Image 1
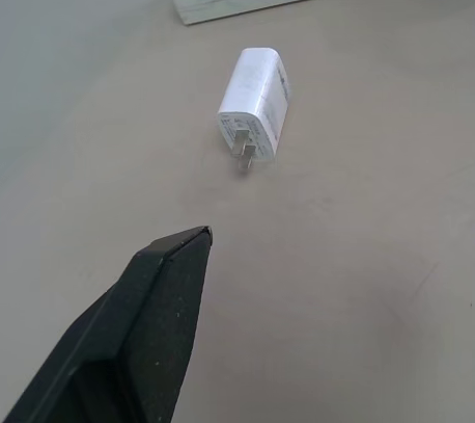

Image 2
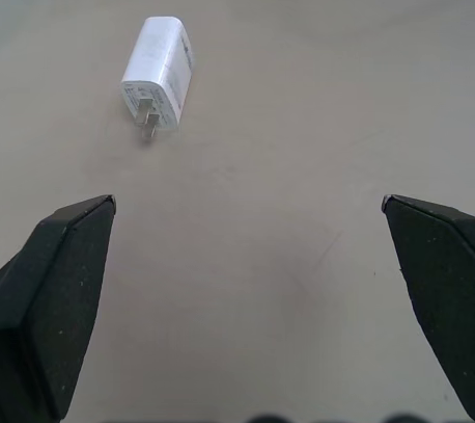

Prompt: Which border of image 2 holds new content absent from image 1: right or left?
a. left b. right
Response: b.

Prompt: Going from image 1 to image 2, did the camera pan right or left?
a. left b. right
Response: b.

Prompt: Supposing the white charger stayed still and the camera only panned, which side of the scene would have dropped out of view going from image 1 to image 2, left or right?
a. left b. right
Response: a.

